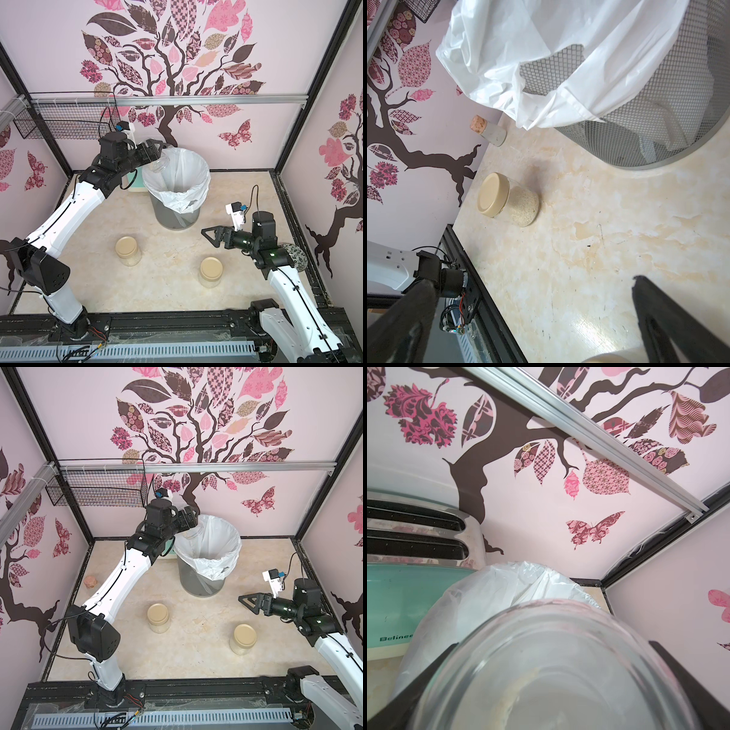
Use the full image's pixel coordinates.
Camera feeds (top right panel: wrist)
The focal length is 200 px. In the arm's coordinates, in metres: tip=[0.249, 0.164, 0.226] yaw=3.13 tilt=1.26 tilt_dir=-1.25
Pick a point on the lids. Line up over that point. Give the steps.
Lids: at (492, 194)
Spot straight below the gripper: (681, 320)
Gap right in the image ≈ -0.217 m
Gap up in the image ≈ 0.190 m
Image right, in the arm's axes = (cos(yaw), sin(yaw)) = (cos(3.13), sin(3.13)) = (-1.000, 0.012)
Image up, in the arm's axes = (-sin(yaw), cos(yaw)) = (-0.012, -1.000)
Move = gap right * image right + gap up * image up = -0.217 * (-1.000, 0.012) + 0.190 * (-0.012, -1.000) = (0.215, -0.193) m
Target = tip + move = (0.249, 0.164) + (0.215, -0.193) = (0.464, -0.029) m
Length of the move = sqrt(0.215^2 + (-0.193)^2) = 0.289 m
Lined up to begin with (within 0.02 m)? 0.289 >= 0.02, so no
